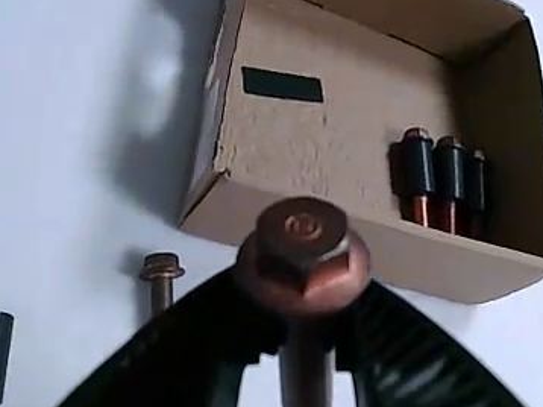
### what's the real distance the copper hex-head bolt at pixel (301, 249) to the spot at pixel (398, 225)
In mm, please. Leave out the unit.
213

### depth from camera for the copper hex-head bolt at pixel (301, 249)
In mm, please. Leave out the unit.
111

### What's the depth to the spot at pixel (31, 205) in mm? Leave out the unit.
328

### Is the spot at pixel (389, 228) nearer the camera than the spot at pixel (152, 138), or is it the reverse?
spot at pixel (389, 228)

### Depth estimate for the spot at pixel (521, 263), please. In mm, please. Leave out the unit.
341

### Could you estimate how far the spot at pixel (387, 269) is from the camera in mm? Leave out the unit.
362

